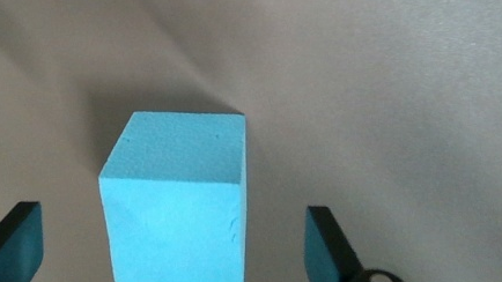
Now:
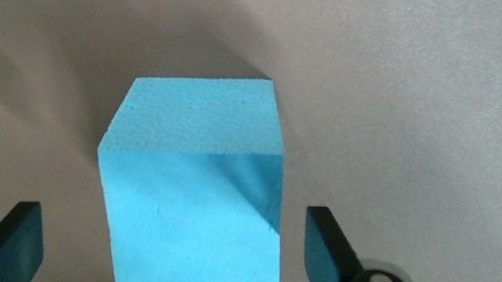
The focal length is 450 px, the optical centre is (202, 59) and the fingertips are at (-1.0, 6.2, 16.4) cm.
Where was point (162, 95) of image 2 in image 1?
[153, 129]
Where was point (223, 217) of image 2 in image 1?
[196, 231]
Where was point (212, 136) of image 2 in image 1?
[187, 168]
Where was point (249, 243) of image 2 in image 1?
[217, 251]
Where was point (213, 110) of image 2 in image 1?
[192, 143]
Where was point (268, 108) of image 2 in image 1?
[237, 142]
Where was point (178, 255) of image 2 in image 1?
[163, 260]
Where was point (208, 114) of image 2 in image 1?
[188, 147]
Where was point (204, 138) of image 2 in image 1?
[181, 168]
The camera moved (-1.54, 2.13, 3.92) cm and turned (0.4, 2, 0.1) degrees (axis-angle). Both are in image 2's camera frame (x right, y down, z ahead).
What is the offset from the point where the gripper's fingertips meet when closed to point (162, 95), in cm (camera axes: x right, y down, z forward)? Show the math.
Same point in image 1: (153, 129)
Lens distortion: small
Corrected for the turn = (153, 129) rotated by (-0.4, -2, -0.1) degrees = (137, 133)
Parallax in y = 133 − 95 = 38 px
Pixels from centre = 133 − 59 = 74 px
Depth = (focal length × move down − pixels from centre × move ahead) / parallax = (450 × 2.13 − 74 × 3.92) / 38 = (958.5 − 290.08) / 38 = 668.42 / 38 = 17.6 cm
Right of the camera = (x − centre x) × depth / focal length = (162 − 202) × 17.6 / 450 = -1.6 cm
Down from the camera = (y − centre y) × depth / focal length = (95 − 59) × 17.6 / 450 = 1.4 cm
From the fingertips = (right, down, depth) − fingertips = (-1.6, 1.4, 17.6) − (-1.0, 6.2, 16.4) = (-0.6, -4.8, 1.2) cm
Between the fingers? no
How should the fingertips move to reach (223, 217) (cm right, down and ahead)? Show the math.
Same point in image 1: (196, 231)
Lens distortion: small
Corrected for the turn = (196, 231) rotated by (-0.4, -2, -0.1) degrees = (181, 235)
Parallax in x = 181 − 223 = -42 px
Pixels from centre = 181 − 202 = -21 px
Depth = (focal length × move right − pixels from centre × move ahead) / parallax = (450 × (-1.54) − (-21) × 3.92) / (-42) = (-693 − (-82.32)) / (-42) = -610.68 / (-42) = 14.5 cm
Right of the camera = (x − centre x) × depth / focal length = (223 − 202) × 14.5 / 450 = 0.7 cm
Down from the camera = (y − centre y) × depth / focal length = (217 − 59) × 14.5 / 450 = 5.1 cm
From the fingertips = (right, down, depth) − fingertips = (0.7, 5.1, 14.5) − (-1.0, 6.2, 16.4) = (1.7, -1.1, -1.9) cm
Between the fingers? maybe
